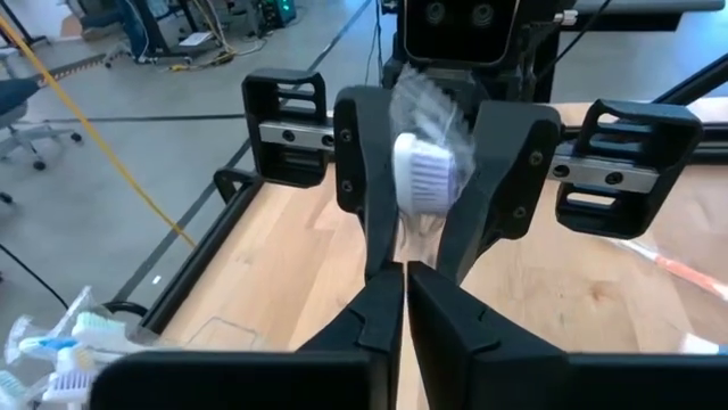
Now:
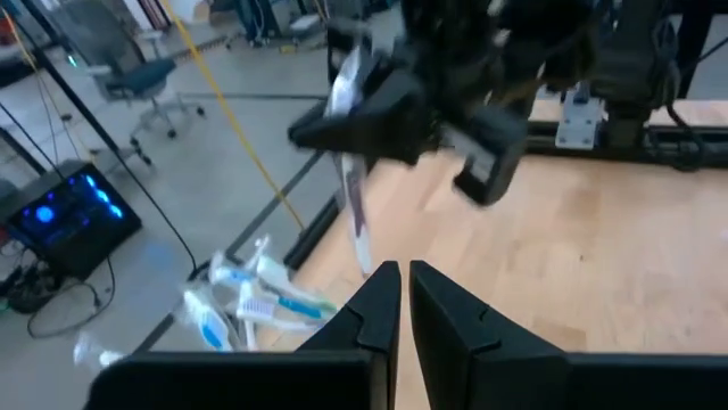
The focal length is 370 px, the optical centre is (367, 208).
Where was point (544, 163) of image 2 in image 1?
hidden
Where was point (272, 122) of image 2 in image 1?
[161, 147]
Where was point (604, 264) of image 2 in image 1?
[488, 265]
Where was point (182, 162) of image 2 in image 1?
[54, 197]
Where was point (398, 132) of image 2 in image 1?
moved
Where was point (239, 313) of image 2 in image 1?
[47, 397]
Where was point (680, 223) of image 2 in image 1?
[548, 217]
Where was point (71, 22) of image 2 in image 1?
out of view
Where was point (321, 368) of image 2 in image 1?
on the gripper
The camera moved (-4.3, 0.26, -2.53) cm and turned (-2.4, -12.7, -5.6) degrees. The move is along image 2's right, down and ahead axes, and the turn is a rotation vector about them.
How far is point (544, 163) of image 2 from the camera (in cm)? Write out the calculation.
Match in image 1: hidden, so can't triangulate
Estimated depth ~ 54.7 cm
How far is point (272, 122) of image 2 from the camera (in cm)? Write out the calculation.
Match in image 1: (161, 147)
Lens distortion: small
With the camera's turn undone = (161, 147) rotated by (2.4, 12.7, 5.6) degrees = (264, 123)
Disparity in x = 264 - 272 = -8 px, too small to triangulate
Estimated depth ~ 285.0 cm
